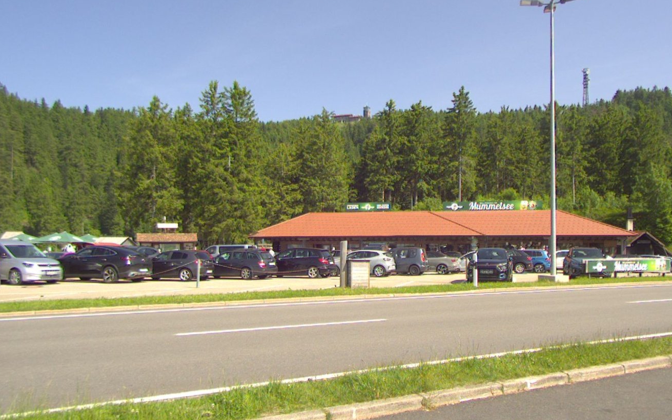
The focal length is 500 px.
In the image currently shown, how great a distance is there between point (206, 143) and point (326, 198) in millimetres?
23367

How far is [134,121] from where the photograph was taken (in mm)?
60060

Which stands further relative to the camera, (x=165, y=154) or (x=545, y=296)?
(x=165, y=154)

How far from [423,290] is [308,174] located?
210 feet

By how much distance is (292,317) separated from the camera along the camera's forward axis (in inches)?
381

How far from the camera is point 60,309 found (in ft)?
35.0

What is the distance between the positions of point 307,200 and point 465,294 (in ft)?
215

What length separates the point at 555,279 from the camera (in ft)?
60.5

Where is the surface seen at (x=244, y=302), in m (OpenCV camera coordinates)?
(-2.20, 2.14, 12.09)

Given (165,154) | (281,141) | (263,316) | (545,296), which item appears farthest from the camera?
(281,141)

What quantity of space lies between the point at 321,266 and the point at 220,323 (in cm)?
1682

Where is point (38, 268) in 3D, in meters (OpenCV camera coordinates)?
(-11.91, 2.26, 20.19)

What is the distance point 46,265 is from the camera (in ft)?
67.5

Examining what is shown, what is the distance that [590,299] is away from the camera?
43.6 ft

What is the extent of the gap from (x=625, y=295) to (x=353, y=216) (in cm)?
4460

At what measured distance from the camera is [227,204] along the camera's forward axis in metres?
55.7

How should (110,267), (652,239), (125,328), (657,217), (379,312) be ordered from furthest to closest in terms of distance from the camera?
(657,217) > (652,239) > (110,267) > (379,312) > (125,328)

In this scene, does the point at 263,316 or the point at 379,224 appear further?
the point at 379,224

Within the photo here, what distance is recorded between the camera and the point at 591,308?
11.3 m

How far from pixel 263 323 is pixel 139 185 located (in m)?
53.7

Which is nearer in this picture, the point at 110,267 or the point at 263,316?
the point at 263,316

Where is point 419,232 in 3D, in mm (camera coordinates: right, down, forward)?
(8908, 2348, 53895)

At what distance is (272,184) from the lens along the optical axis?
7792 cm
